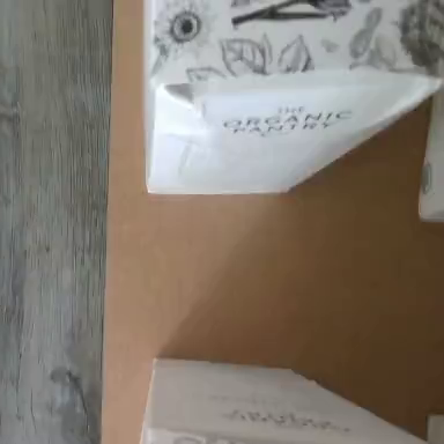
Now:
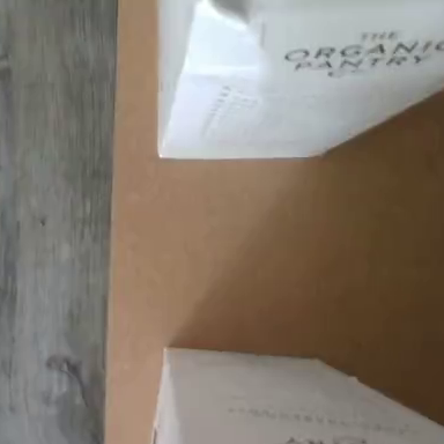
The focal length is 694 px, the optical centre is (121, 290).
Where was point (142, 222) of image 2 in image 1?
[133, 248]
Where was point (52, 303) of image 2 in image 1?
[55, 321]
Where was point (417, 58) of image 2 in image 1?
[325, 124]
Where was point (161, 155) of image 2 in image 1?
[149, 191]
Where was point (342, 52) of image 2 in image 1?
[266, 121]
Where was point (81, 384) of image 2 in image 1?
[81, 395]
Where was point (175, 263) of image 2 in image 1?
[162, 284]
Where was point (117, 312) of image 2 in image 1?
[111, 327]
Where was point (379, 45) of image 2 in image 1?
[293, 116]
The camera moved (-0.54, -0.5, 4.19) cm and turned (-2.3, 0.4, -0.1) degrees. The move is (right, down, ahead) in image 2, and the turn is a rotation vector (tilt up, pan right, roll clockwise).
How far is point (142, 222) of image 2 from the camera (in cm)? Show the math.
Same point in image 1: (133, 248)
Lens distortion: small
Without the rotation = (133, 248) rotated by (2.3, -0.4, 0.1) degrees = (128, 220)
Disparity in x = 128 - 142 = -14 px
Pixels from centre = 128 - 121 = 7 px
Depth = (focal length · move right - pixels from centre · move ahead) / disparity = (694 · (-0.54) - 7 · 4.19) / (-14) = (-374.76 - 29.33) / (-14) = -404.09 / (-14) = 28.9 cm
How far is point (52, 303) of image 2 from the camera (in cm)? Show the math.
Same point in image 1: (55, 321)
Lens distortion: small
Without the rotation = (55, 321) rotated by (2.3, -0.4, 0.1) degrees = (50, 293)
Disparity in y = 293 - 303 = -10 px
Pixels from centre = 293 - 290 = 3 px
Depth = (focal length · move down - pixels from centre · move ahead) / disparity = (694 · (-0.5) - 3 · 4.19) / (-10) = (-347 - 12.57) / (-10) = -359.57 / (-10) = 36.0 cm
